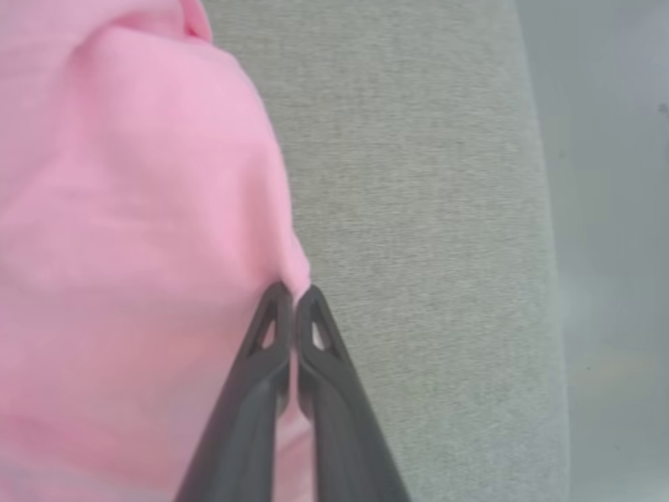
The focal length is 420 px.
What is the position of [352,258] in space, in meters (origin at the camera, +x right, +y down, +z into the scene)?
(0.007, 0.003, 0.183)

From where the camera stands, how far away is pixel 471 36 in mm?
234

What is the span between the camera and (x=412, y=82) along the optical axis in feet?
0.700

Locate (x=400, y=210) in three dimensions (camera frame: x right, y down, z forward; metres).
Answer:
(0.029, -0.018, 0.191)

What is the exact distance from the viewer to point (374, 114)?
20.4 centimetres

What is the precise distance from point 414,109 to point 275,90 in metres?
0.068

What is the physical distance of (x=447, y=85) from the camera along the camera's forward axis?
217 millimetres

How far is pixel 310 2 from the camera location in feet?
0.666

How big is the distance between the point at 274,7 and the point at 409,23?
7.3 centimetres

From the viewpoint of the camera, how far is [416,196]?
194 mm

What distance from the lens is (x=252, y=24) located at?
0.190 m

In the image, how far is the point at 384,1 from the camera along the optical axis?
221 millimetres

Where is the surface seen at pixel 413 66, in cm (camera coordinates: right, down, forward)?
(3.9, -9.3, 21.7)

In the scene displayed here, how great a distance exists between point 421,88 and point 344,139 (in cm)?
5.0

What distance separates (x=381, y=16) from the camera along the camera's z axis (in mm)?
219
